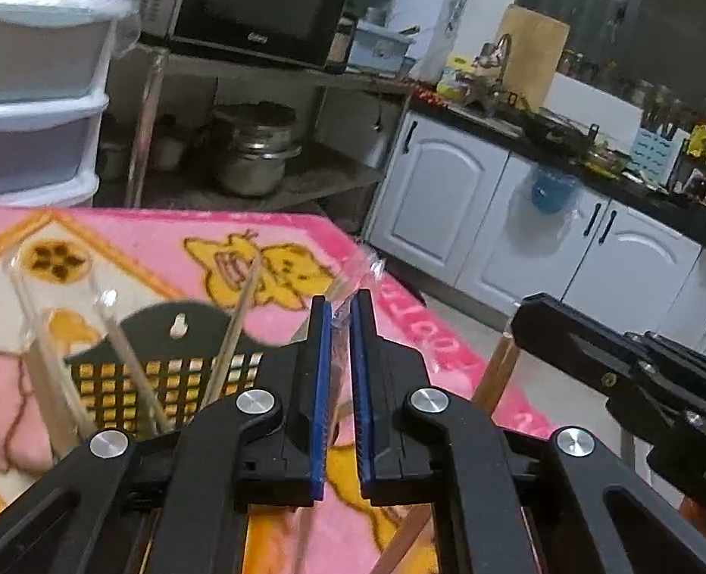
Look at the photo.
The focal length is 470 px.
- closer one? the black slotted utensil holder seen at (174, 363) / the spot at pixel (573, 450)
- The spot at pixel (573, 450)
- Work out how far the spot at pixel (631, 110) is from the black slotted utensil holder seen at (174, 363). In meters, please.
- 2.177 meters
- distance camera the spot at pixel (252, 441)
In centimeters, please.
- 7.8 centimeters
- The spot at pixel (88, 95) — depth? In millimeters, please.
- 637 millimeters
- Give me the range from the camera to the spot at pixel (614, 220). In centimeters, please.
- 146.7 centimeters
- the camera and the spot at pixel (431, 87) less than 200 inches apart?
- Yes
